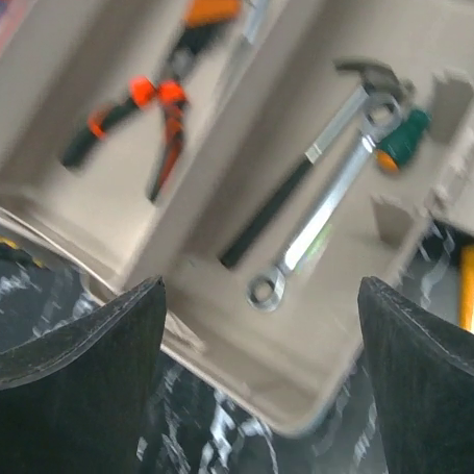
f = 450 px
<question>how far forward must the claw go to be level with the wrench at column 267, row 285
Answer in a sentence.</question>
<answer>It's 14.4 cm.</answer>
<question>Need the left-right offset of the wrench at column 267, row 285 wrt the fingertips. Tell me briefly.</question>
<answer>Close to 1.0 cm right.</answer>
